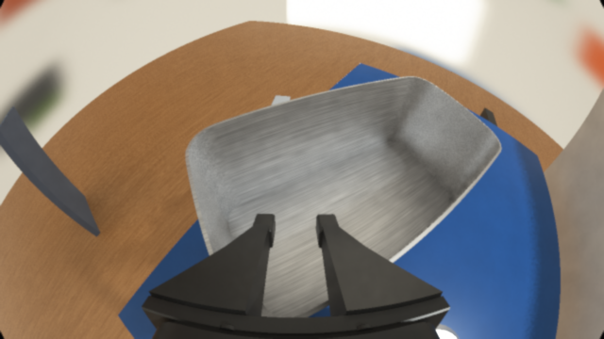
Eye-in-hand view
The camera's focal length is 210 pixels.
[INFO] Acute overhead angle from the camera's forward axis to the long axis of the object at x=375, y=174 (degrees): 59
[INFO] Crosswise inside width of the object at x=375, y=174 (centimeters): 15.5
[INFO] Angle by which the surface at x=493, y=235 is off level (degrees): 0
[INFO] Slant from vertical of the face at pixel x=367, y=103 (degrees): 0
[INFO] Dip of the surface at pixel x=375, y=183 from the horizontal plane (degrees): 0
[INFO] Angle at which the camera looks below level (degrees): 51
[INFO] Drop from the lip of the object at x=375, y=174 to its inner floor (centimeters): 13.0
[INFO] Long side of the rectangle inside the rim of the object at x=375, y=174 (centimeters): 31.3
